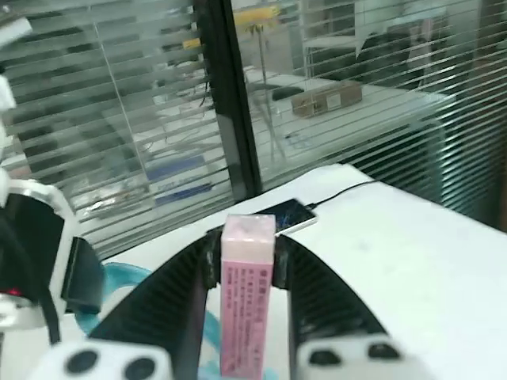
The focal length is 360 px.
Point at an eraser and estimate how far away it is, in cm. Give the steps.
Position in the image: (247, 309)
Endpoints: (220, 294), (268, 297)
Apparent span = sqrt((268 - 220)^2 + (297 - 294)^2) = 48 px
Physical span ≈ 1.8 cm
Depth = focal length * physical span / apparent span = 360 * 1.8 / 48 = 13.5 cm
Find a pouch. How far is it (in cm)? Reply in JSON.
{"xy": [120, 279], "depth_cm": 20.4}
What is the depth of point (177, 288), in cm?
10.2
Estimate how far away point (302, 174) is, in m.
0.771
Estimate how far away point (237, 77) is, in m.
0.629
